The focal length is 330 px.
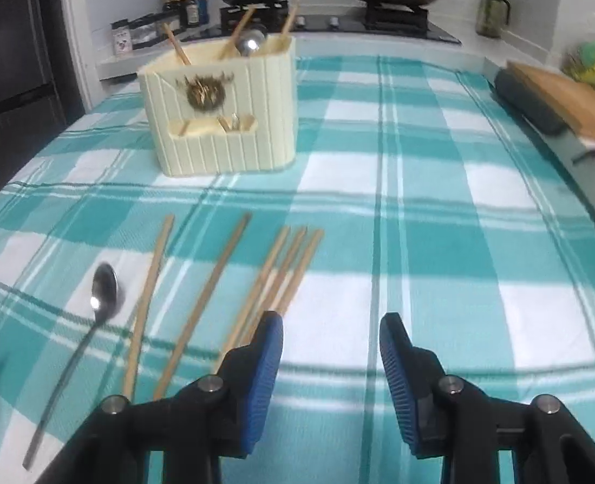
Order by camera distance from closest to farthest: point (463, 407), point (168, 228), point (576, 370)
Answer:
point (463, 407) < point (576, 370) < point (168, 228)

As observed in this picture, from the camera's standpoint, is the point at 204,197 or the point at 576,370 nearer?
the point at 576,370

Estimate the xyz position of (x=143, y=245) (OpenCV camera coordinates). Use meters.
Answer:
(-0.135, 0.004, 0.271)

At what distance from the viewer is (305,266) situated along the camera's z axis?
0.797 feet

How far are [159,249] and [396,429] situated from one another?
8.70 inches

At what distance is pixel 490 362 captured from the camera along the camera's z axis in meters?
0.174

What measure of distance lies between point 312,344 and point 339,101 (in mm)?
394

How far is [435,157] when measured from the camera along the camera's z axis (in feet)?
1.134

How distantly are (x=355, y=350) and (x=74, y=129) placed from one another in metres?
0.630

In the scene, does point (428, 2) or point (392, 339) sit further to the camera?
point (428, 2)

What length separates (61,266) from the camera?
257mm

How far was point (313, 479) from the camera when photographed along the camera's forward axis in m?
0.140

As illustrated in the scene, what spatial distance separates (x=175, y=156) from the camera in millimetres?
328

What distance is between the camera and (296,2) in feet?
3.293

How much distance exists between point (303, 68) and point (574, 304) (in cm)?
62.0

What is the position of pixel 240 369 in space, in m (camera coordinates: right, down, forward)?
(-0.015, 0.033, 0.083)

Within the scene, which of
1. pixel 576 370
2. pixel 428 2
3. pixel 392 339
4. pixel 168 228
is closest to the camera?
pixel 392 339

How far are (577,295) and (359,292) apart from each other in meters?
0.184

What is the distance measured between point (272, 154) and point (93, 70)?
77.1cm

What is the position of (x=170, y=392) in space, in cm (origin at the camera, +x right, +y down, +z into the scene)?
(-7.9, 9.1, 17.8)

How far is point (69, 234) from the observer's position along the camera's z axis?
289mm

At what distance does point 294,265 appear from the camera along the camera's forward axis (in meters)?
0.247
